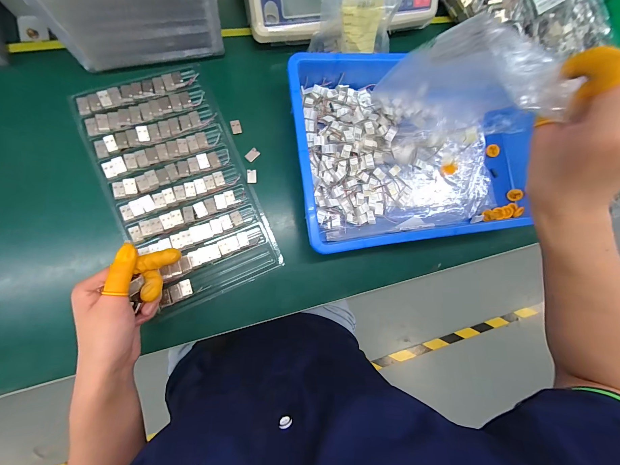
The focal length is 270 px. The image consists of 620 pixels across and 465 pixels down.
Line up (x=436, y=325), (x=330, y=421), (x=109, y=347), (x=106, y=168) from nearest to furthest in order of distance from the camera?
(x=330, y=421) < (x=109, y=347) < (x=106, y=168) < (x=436, y=325)

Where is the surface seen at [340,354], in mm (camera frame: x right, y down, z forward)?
(43, 174, 383)

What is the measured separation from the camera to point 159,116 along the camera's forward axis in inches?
13.33

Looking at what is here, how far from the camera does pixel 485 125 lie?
0.351 meters

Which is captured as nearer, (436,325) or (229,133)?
(229,133)

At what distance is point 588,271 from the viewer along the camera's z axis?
0.793 ft

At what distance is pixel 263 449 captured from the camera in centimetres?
19.0

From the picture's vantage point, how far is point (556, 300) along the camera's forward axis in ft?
0.910

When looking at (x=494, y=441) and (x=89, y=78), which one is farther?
(x=89, y=78)

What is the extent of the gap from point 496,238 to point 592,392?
206 millimetres

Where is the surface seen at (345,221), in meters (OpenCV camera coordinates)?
(0.048, -0.015, 0.366)

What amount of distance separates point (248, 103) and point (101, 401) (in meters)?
0.369

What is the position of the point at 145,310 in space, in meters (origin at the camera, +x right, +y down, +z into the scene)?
(-0.167, 0.079, 0.271)

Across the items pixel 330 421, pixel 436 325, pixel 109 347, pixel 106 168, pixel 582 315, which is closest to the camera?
pixel 330 421

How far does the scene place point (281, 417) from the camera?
0.703 feet

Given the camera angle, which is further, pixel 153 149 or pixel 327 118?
pixel 327 118

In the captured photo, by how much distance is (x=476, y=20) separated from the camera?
8.31 inches

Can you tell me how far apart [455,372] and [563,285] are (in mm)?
896

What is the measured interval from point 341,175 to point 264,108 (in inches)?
5.76

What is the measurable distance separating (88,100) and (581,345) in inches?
24.08

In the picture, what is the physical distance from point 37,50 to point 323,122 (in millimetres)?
365

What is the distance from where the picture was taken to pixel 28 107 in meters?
0.330

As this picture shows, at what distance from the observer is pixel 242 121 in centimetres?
36.5
